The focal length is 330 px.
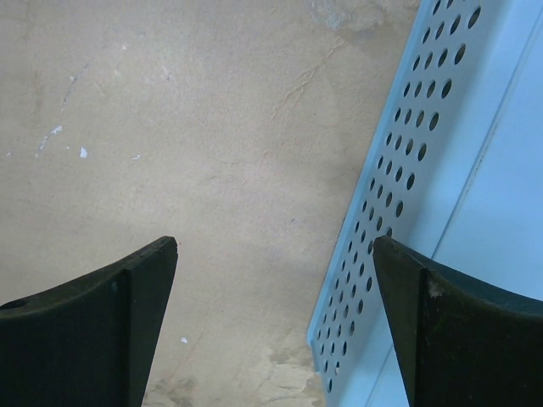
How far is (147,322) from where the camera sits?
0.384ft

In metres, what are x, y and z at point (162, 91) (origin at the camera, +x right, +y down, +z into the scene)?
(-0.074, -0.074, 0.212)

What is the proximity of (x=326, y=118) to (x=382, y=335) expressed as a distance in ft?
0.436

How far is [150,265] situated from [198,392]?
0.225 m

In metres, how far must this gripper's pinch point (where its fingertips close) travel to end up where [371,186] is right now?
0.089

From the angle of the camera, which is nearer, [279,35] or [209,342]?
[279,35]

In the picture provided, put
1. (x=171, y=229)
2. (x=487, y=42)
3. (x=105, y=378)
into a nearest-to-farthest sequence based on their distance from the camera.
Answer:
(x=105, y=378), (x=487, y=42), (x=171, y=229)

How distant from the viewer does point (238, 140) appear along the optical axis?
0.724 ft

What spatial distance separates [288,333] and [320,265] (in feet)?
0.217

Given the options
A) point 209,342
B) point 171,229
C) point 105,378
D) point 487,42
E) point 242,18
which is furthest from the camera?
point 209,342

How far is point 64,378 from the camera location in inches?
2.87

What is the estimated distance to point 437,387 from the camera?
9.1 centimetres

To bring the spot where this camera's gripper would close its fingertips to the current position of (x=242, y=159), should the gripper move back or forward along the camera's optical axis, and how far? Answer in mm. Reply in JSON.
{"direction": "forward", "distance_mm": 75}

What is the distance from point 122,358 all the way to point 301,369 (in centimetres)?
21.3

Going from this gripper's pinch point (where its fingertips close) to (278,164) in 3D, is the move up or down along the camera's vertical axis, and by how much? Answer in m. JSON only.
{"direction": "up", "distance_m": 0.045}

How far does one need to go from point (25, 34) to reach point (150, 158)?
104 mm

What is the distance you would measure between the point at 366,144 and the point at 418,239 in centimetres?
9.3

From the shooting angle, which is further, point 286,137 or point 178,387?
point 178,387

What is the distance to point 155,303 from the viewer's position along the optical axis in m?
0.125

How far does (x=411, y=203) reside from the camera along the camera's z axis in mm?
151

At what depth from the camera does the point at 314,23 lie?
19.7 centimetres

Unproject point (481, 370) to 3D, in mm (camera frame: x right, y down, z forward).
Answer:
(44, 35, 71)

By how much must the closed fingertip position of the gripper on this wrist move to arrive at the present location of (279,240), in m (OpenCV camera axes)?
(0.003, 0.008, 0.093)

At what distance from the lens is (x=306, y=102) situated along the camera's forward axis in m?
0.212

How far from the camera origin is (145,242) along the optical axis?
24.7cm

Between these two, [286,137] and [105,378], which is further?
[286,137]

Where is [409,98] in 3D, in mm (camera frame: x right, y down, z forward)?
(72, -60, 181)
